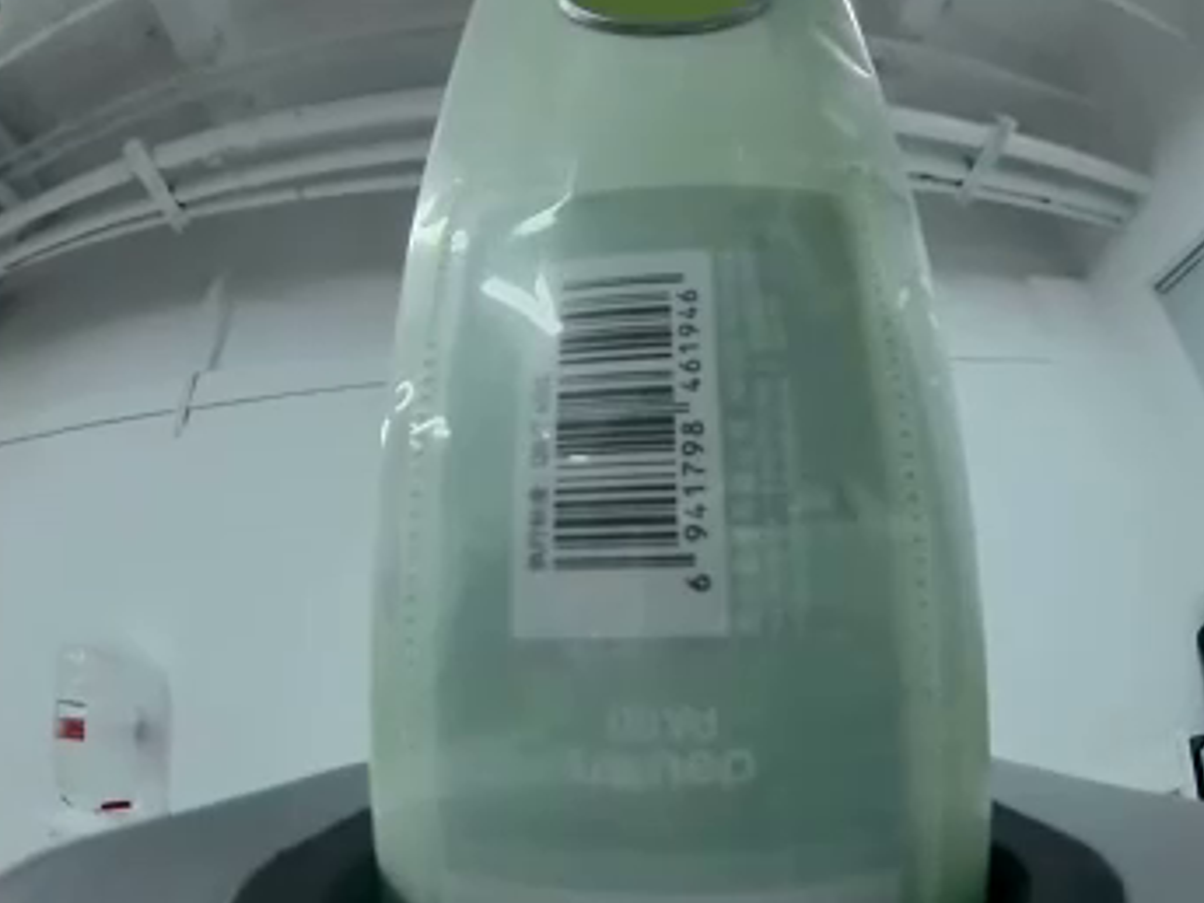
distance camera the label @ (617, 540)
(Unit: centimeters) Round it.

around 6 centimeters

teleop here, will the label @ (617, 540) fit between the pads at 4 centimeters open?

yes

